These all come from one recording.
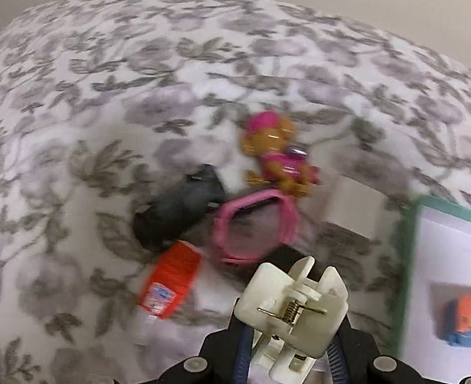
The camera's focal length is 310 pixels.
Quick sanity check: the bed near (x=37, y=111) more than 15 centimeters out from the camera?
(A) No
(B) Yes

(B)

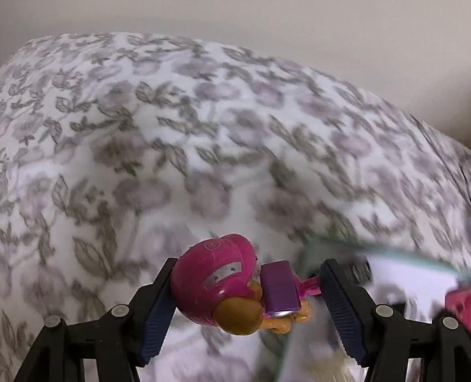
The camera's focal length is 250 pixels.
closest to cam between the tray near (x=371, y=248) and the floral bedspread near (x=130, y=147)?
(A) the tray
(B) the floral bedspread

(A)

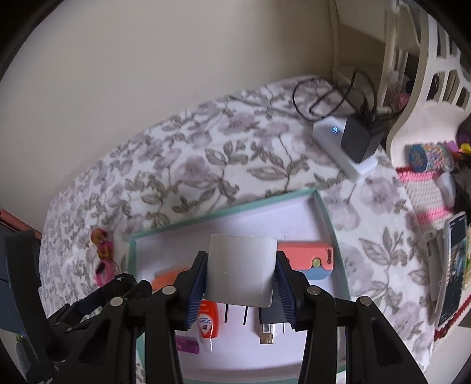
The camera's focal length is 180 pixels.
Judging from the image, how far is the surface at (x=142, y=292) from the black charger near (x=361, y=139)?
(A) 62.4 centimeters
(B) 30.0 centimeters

(B)

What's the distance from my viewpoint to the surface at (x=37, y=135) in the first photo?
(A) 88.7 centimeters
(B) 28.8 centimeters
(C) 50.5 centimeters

(B)

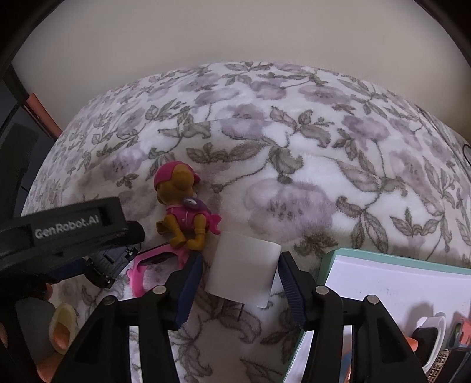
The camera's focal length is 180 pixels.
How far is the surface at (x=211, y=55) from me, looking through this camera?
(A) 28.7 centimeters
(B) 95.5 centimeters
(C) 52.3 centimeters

(A)

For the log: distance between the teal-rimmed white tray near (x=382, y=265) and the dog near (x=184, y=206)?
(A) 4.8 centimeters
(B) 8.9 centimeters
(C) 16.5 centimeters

(C)

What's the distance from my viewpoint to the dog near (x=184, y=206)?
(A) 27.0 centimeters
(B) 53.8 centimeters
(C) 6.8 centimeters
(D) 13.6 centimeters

(D)

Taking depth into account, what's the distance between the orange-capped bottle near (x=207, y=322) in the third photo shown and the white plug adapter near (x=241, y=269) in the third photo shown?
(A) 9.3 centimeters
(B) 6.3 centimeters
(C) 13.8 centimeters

(C)

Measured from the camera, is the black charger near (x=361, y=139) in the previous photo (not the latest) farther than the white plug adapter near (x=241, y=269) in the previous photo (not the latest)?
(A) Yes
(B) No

(A)

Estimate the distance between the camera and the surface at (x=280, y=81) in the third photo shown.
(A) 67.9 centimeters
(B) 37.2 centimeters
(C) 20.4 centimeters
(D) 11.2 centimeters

(B)

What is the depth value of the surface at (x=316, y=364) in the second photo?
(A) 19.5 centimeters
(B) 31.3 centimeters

(A)

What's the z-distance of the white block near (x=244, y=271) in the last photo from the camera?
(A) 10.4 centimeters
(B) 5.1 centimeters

(A)

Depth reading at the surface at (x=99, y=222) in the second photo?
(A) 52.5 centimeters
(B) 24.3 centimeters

(B)

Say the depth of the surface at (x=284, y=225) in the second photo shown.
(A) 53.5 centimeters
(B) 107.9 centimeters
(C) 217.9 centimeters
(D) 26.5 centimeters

(D)

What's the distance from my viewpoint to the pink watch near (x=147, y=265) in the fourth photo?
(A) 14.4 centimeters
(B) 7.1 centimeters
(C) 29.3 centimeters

(A)

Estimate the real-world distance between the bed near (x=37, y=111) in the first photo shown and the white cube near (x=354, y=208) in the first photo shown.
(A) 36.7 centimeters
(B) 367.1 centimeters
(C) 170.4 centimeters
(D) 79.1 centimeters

(A)

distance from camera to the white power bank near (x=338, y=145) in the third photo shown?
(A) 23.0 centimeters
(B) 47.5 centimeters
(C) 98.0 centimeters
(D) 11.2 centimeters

(A)

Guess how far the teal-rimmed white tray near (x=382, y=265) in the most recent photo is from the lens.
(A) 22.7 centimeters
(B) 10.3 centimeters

(B)

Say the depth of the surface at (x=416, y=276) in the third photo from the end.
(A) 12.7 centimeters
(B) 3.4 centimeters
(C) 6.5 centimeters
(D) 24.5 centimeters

(D)

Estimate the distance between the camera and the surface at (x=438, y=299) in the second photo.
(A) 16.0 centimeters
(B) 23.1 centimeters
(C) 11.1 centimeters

(B)

